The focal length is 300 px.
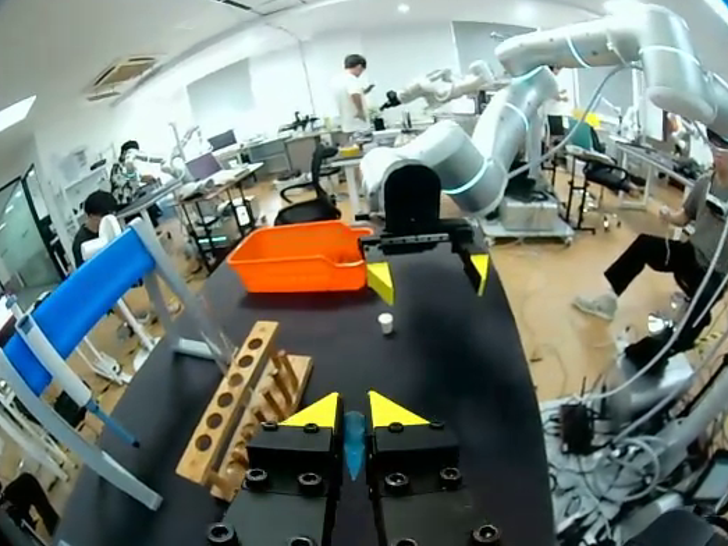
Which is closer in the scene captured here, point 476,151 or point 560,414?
point 476,151

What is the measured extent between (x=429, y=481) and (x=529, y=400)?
34.6cm

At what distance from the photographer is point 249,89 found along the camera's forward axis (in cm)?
446.9

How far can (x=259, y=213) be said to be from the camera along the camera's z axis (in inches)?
124.66

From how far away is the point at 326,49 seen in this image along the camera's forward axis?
13.034 feet

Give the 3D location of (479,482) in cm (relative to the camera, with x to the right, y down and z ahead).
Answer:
(13.0, 22.7, 24.6)

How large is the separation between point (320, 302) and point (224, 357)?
207 millimetres

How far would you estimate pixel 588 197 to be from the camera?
2612 millimetres

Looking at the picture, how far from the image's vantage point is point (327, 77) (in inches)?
168.44

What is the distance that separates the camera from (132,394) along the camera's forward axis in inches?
15.33

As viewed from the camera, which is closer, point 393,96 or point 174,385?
point 174,385

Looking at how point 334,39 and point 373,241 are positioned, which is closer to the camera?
point 373,241

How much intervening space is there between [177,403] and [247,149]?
544.7 cm

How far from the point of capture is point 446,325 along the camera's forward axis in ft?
1.518

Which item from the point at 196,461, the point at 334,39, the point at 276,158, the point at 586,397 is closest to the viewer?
the point at 196,461

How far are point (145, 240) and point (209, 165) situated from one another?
7.183 feet

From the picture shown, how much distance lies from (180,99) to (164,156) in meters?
3.980

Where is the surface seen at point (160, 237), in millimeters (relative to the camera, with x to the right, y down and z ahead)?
(-2860, -534, 3451)

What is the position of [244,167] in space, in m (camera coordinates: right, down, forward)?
(-0.988, -0.888, 2.218)

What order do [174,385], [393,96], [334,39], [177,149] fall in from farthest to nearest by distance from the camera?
[334,39], [177,149], [393,96], [174,385]

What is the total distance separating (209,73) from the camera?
4209 millimetres

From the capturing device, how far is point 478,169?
0.447 meters

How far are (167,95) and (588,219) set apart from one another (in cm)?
716.5
